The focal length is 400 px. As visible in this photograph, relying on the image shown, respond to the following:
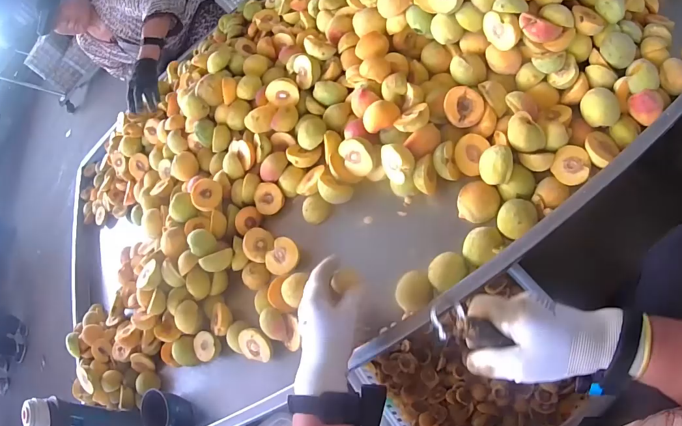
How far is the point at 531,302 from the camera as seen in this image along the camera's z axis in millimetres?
312

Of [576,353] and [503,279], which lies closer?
[576,353]

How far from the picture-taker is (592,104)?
1.583 ft

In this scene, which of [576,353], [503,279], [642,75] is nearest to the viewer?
[576,353]

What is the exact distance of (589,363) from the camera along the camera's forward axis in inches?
10.92

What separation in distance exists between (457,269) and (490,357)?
221mm

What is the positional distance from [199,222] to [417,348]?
492mm

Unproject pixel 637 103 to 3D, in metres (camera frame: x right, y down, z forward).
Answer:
(0.424, -0.149, 0.443)

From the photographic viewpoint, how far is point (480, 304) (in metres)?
0.341

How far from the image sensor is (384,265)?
60.7cm

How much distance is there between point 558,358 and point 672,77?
1.544ft

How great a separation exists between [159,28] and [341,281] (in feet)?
3.028

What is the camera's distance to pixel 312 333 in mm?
456

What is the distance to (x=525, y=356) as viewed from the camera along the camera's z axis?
0.298 metres

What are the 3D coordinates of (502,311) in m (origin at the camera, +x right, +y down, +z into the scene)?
(0.136, 0.086, 0.317)

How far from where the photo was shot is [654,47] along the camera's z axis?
1.464ft

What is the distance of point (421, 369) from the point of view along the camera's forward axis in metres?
0.709

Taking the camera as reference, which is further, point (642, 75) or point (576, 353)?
point (642, 75)

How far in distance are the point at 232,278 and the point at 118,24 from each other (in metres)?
1.045

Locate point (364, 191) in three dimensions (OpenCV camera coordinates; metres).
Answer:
(0.039, -0.036, 0.665)

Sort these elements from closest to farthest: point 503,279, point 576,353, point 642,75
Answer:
point 576,353 → point 642,75 → point 503,279

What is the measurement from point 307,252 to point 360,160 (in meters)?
0.180
